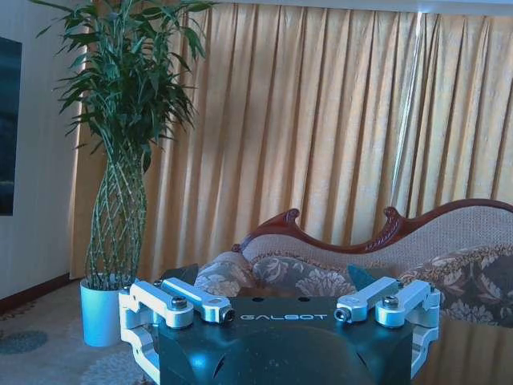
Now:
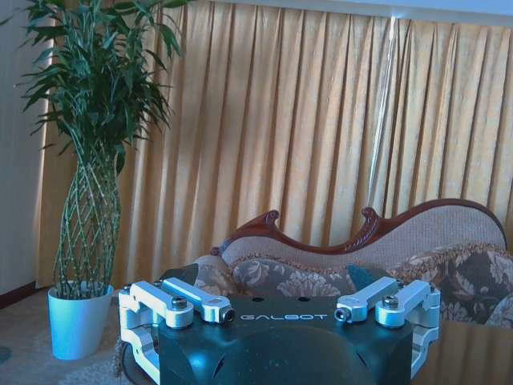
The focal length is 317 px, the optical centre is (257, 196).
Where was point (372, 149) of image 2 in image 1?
[396, 148]
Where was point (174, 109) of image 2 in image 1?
[198, 109]
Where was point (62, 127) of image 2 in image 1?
[94, 128]
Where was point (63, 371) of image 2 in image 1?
[93, 357]
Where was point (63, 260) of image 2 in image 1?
[94, 253]
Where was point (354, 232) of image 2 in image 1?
[376, 231]
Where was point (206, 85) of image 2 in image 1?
[229, 85]
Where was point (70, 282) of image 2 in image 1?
[100, 274]
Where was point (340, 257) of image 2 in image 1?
[360, 256]
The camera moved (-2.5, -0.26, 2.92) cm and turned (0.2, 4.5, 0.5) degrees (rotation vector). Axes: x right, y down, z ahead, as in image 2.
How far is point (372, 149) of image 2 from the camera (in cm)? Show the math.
Match in image 1: (396, 148)
Lens distortion: small
With the camera's turn undone = (396, 148) rotated by (-0.2, -4.5, -0.5) degrees = (367, 150)
Shift in x = 367 - 372 = -5 px, too small to triangulate
Depth by eye ~ 233.8 cm
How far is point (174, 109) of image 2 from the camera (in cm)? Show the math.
Match in image 1: (198, 109)
Lens distortion: small
With the camera's turn undone = (198, 109) rotated by (-0.2, -4.5, -0.5) degrees = (171, 109)
Shift in x = 171 - 174 = -3 px, too small to triangulate
Depth by eye ~ 238.0 cm
